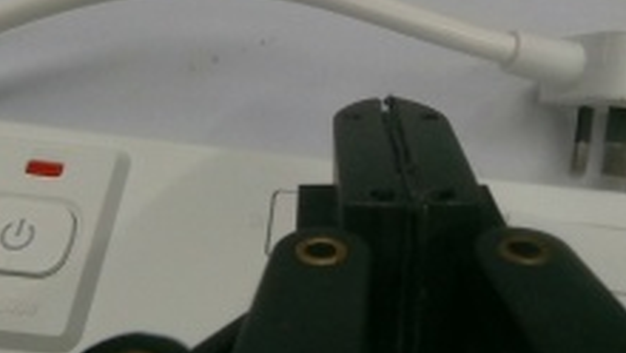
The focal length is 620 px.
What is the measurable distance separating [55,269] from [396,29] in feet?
0.28

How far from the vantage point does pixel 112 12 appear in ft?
0.56

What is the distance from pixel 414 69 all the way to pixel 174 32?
0.222 ft

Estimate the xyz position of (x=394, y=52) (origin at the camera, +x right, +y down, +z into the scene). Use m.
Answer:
(0.023, -0.036, 0.174)

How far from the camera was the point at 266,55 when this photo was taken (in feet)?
0.56

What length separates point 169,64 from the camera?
0.540 ft

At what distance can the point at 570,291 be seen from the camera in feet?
0.21

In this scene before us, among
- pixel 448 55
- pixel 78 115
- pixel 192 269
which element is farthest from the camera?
pixel 448 55

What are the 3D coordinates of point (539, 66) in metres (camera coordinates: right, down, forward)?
(0.053, -0.026, 0.142)

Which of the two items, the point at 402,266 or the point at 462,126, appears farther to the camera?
the point at 462,126

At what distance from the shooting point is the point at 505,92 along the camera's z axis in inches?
6.74

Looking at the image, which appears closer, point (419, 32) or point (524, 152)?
point (419, 32)

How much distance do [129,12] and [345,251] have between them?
0.13 meters

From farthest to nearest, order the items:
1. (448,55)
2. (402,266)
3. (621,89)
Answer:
(448,55) → (621,89) → (402,266)

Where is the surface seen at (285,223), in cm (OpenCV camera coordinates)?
(-0.5, 0.9, 11.8)

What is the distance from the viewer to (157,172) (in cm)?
12.1

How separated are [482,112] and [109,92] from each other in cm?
9.9

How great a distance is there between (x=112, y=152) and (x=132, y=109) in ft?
0.13

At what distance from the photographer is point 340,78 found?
0.551 ft

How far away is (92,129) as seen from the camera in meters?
0.15

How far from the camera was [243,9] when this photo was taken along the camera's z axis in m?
0.18

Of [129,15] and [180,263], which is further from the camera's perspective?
[129,15]
